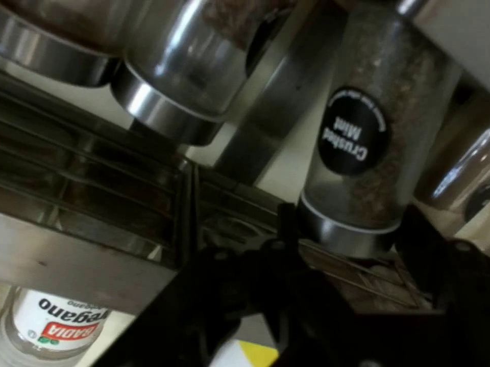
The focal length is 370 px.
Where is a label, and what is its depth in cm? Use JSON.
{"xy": [355, 133], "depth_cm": 12.7}
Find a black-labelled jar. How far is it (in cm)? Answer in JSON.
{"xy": [396, 77], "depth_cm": 11.6}
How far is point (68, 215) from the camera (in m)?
0.123
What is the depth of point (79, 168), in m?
0.149
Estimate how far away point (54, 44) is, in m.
0.112
